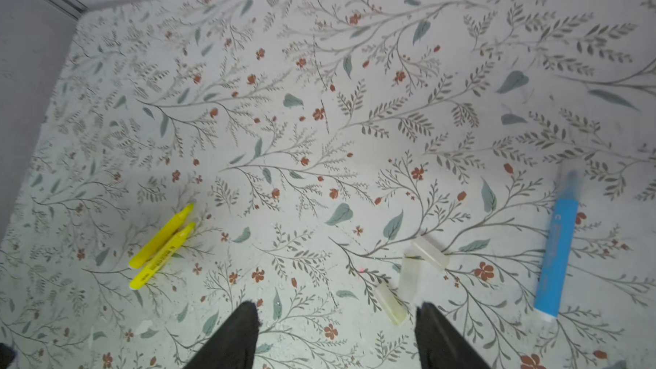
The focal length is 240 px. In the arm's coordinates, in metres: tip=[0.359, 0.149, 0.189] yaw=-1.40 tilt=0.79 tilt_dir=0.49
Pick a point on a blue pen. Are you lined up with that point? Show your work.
Blue pen: pixel (547, 304)
Going straight down, the gripper lands at: (388, 278)
Error right in the picture ≈ 0.132 m
Error up in the picture ≈ -0.014 m
Picture right, in the arm's axes = (cos(yaw), sin(yaw)) = (cos(-1.40), sin(-1.40)) = (0.170, -0.985)
Picture up, in the arm's axes = (-sin(yaw), cos(yaw)) = (0.985, 0.170)
Move = error right × picture right + error up × picture up = 0.132 × (0.170, -0.985) + (-0.014) × (0.985, 0.170) = (0.009, -0.132) m
New position = tip + move = (0.359, 0.149) + (0.009, -0.132) = (0.368, 0.017) m
Distance to move = √(0.009² + (-0.132)²) = 0.132 m
Lined up (within 0.02 m)? 0.132 ≥ 0.02, so no
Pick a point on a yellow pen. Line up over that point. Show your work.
Yellow pen: pixel (151, 248)
Going straight down, the gripper lands at: (388, 278)
Error right in the picture ≈ -0.325 m
Error up in the picture ≈ 0.028 m
Picture right, in the arm's axes = (cos(yaw), sin(yaw)) = (cos(-1.40), sin(-1.40)) = (0.170, -0.985)
Picture up, in the arm's axes = (-sin(yaw), cos(yaw)) = (0.985, 0.170)
Move = error right × picture right + error up × picture up = -0.325 × (0.170, -0.985) + 0.028 × (0.985, 0.170) = (-0.028, 0.325) m
New position = tip + move = (0.359, 0.149) + (-0.028, 0.325) = (0.331, 0.474) m
Distance to move = √((-0.028)² + 0.325²) = 0.326 m
Lined up already (within 0.02 m)? 0.326 ≥ 0.02, so no
